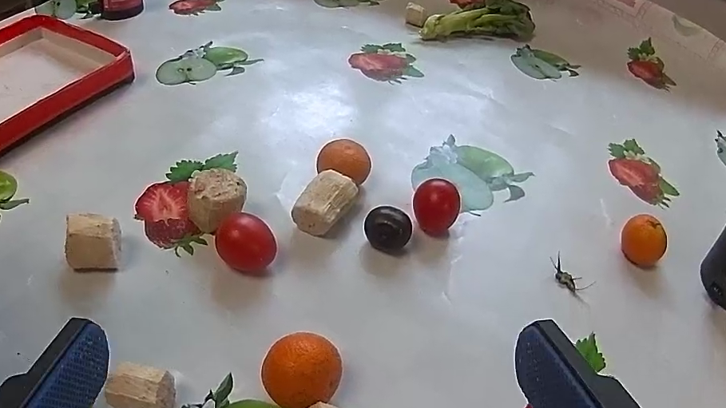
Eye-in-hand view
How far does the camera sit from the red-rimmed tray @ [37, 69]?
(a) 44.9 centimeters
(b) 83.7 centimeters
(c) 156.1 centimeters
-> (a)
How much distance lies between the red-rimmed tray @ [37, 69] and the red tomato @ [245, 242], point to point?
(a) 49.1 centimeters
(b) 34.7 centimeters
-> (b)
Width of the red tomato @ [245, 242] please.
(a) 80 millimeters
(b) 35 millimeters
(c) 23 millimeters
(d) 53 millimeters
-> (b)
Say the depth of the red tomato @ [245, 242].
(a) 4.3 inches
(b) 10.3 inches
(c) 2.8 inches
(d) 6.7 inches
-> (b)
